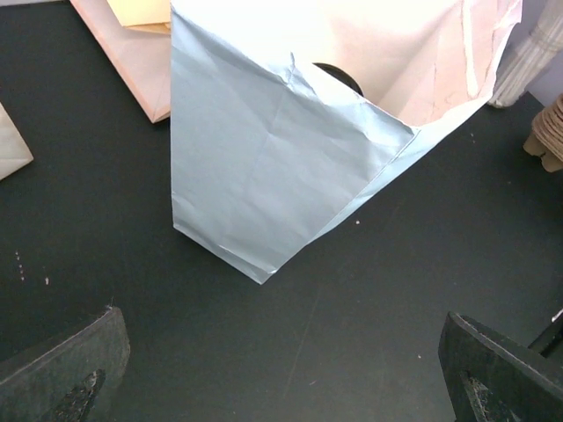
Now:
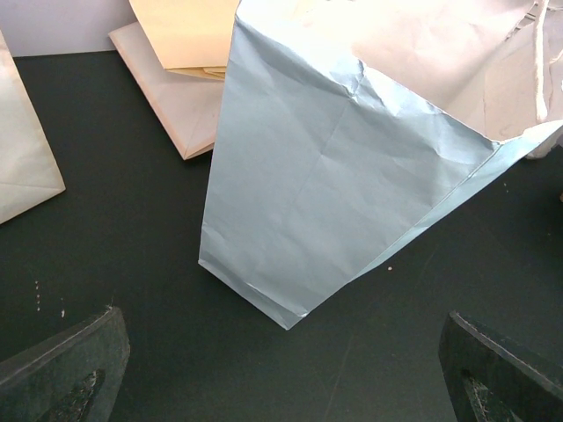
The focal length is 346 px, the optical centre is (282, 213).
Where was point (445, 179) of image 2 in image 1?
[376, 159]
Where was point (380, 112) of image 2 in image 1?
[313, 100]
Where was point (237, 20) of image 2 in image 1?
[173, 10]
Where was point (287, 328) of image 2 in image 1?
[260, 282]
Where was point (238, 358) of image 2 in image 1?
[216, 311]
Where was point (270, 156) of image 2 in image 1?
[223, 134]
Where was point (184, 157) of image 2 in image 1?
[152, 120]
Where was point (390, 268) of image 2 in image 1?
[357, 222]
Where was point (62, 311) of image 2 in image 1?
[46, 279]
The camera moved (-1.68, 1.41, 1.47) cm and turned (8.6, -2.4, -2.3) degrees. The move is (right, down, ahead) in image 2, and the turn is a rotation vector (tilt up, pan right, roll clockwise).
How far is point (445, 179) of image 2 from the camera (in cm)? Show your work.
Same point in image 1: (376, 159)
Lens distortion: small
With the camera's turn undone = (376, 159) rotated by (-8.6, 2.4, 2.3) degrees = (392, 215)
Disparity in x = 392 − 445 = -53 px
Pixels from centre = 392 − 282 = 110 px
Depth = (focal length × move right − pixels from centre × move ahead) / disparity = (346 × (-1.68) − 110 × 1.47) / (-53) = (-581.28 − 161.7) / (-53) = -742.98 / (-53) = 14.0 cm
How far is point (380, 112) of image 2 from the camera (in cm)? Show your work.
Same point in image 1: (313, 100)
Lens distortion: small
With the camera's turn undone = (313, 100) rotated by (-8.6, 2.4, 2.3) degrees = (330, 156)
Disparity in x = 330 − 380 = -50 px
Pixels from centre = 330 − 282 = 48 px
Depth = (focal length × move right − pixels from centre × move ahead) / disparity = (346 × (-1.68) − 48 × 1.47) / (-50) = (-581.28 − 70.56) / (-50) = -651.84 / (-50) = 13.0 cm
